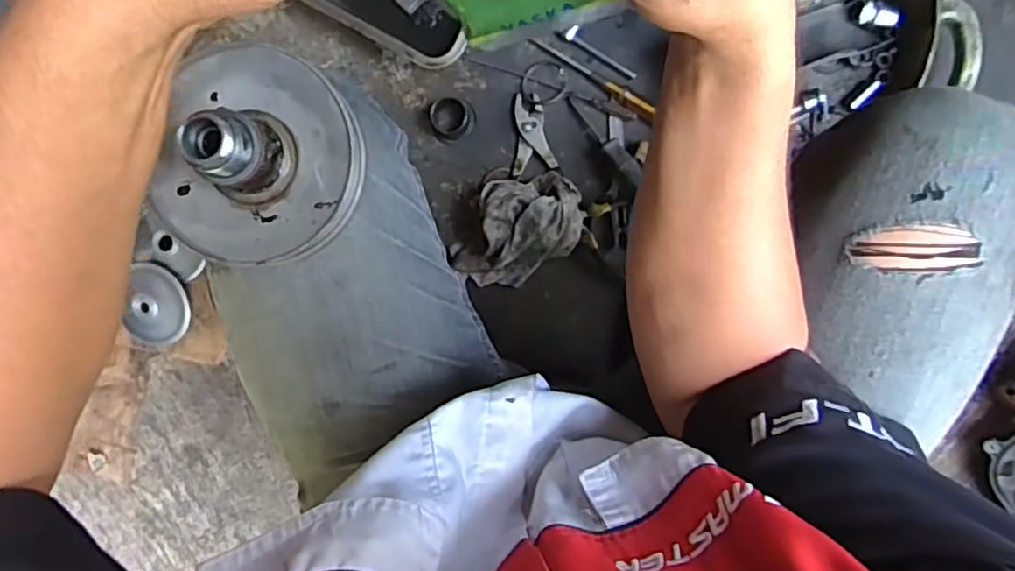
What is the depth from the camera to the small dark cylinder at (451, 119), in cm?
84.0
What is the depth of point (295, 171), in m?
0.35
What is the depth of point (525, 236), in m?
0.76
